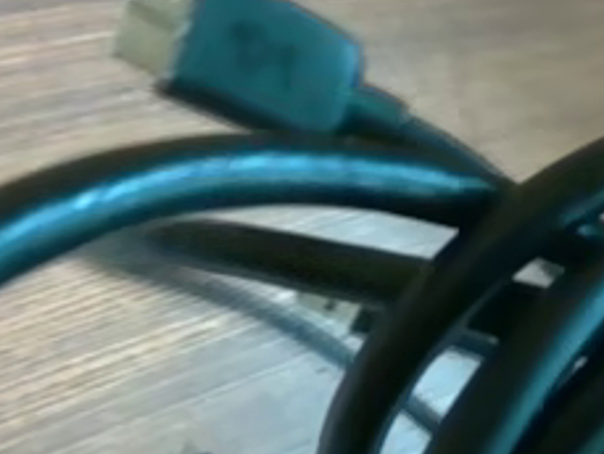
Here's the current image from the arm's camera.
1. Give the depth of the surface at (x=386, y=1) relative to the camera.
45.3 centimeters
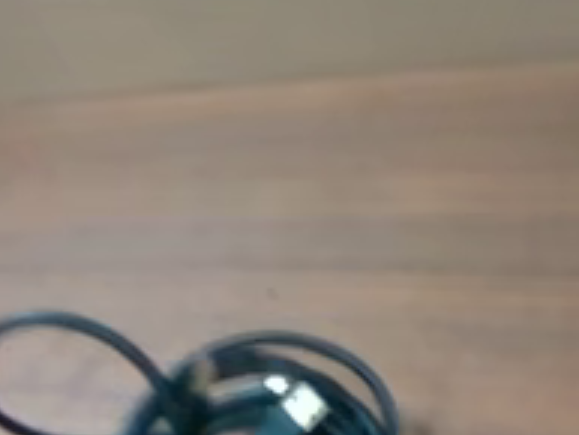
2. Give the depth of the surface at (x=415, y=70) relative to the camera.
69.4 centimeters
